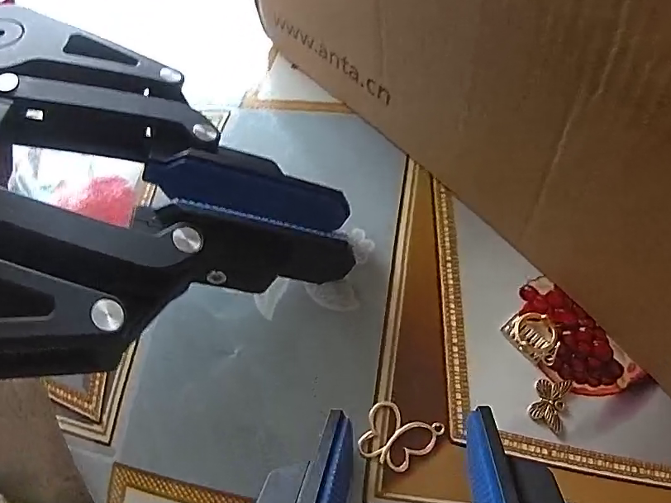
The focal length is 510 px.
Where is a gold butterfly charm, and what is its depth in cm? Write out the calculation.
Position in the image: (368, 444)
Endpoints: (369, 426), (429, 453)
Span in the image = sqrt((429 - 369)**2 + (453 - 426)**2) = 66 px
Actual span ~ 1.7 cm
Distance from the camera = focal length * actual span / span in the image = 510 * 1.7 / 66 = 13.1 cm
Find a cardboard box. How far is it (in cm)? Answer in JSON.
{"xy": [588, 23], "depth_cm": 8.4}
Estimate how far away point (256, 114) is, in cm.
18.7
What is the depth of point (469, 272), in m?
0.156
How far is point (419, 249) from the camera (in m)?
0.160
